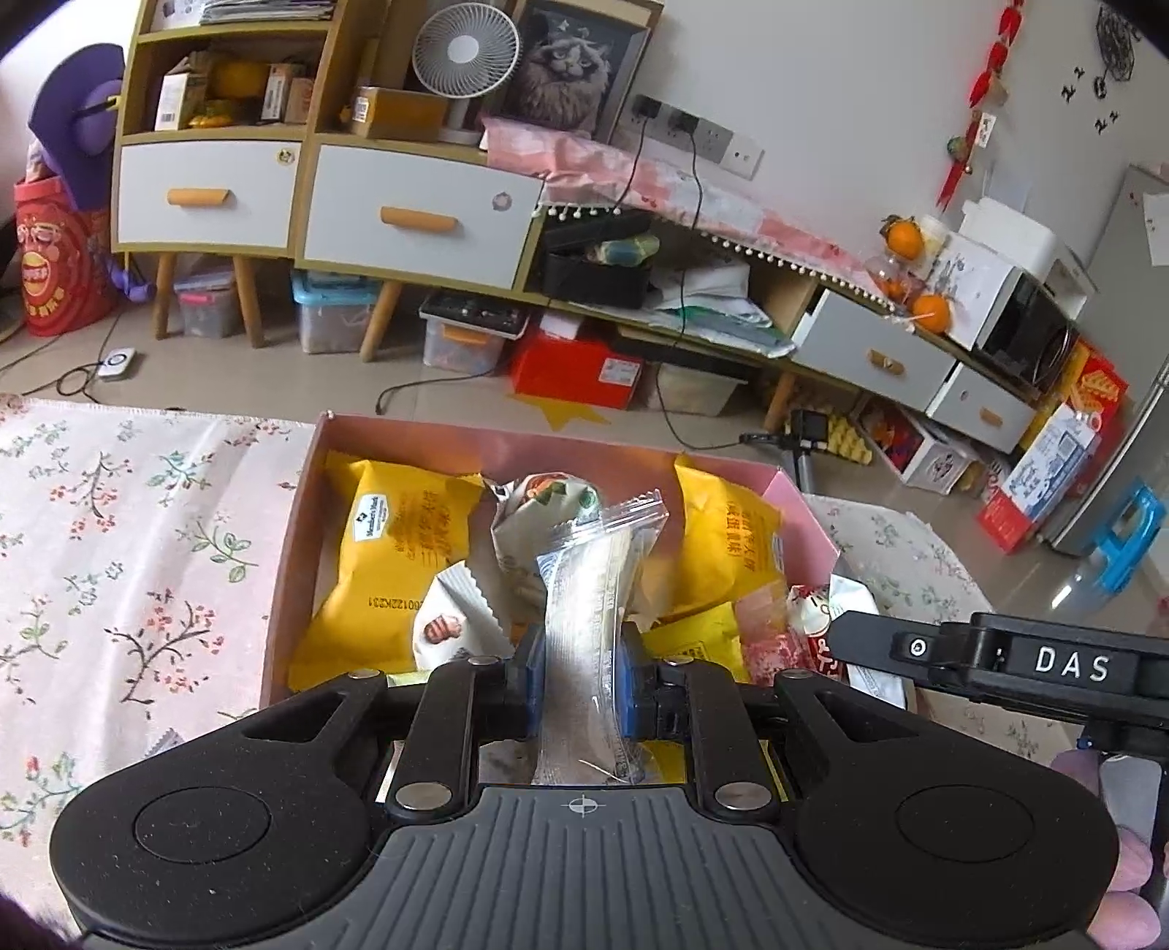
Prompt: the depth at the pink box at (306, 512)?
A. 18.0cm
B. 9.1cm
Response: A

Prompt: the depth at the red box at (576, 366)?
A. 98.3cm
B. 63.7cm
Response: A

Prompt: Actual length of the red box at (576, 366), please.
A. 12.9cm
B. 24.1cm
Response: B

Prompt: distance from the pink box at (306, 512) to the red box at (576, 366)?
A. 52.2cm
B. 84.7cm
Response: B

